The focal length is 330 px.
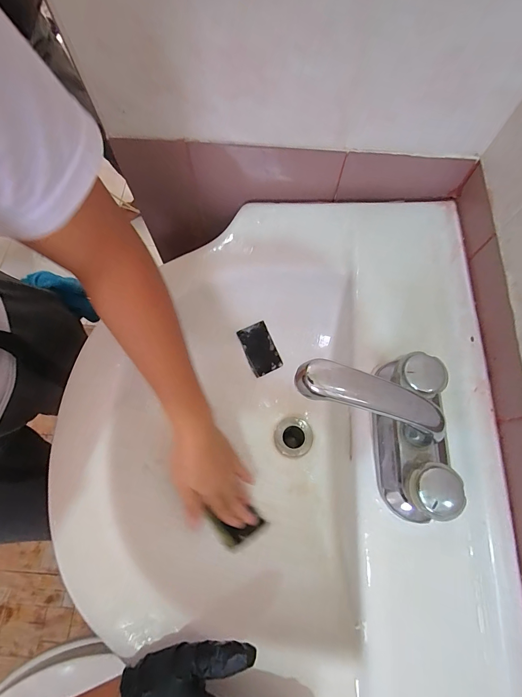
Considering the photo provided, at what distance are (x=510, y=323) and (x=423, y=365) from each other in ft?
0.364

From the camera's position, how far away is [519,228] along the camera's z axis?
343 mm

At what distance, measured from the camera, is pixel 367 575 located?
0.326 meters

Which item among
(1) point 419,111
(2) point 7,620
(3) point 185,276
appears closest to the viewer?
(1) point 419,111

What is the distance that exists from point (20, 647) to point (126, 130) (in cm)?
134.1

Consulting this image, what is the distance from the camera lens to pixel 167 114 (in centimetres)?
38.7

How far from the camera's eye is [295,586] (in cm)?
37.3

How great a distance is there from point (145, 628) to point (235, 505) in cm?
15.1

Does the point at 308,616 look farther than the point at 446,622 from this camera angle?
Yes

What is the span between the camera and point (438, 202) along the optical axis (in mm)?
452

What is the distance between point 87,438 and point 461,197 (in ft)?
1.904

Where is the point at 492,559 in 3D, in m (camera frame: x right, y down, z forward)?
(0.214, 0.196, 0.306)

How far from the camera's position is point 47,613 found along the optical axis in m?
0.973

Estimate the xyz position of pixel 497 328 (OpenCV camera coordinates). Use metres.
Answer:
(0.254, -0.022, 0.355)

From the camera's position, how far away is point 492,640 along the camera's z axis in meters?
0.290

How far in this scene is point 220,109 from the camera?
1.240 feet

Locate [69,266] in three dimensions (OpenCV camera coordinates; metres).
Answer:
(-0.164, -0.070, 0.284)

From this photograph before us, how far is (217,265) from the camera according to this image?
466 millimetres

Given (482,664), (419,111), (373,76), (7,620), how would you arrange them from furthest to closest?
(7,620) → (419,111) → (373,76) → (482,664)

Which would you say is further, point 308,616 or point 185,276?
point 185,276

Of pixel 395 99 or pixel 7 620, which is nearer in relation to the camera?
pixel 395 99

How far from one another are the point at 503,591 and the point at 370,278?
1.151 ft

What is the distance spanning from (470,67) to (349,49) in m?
0.134
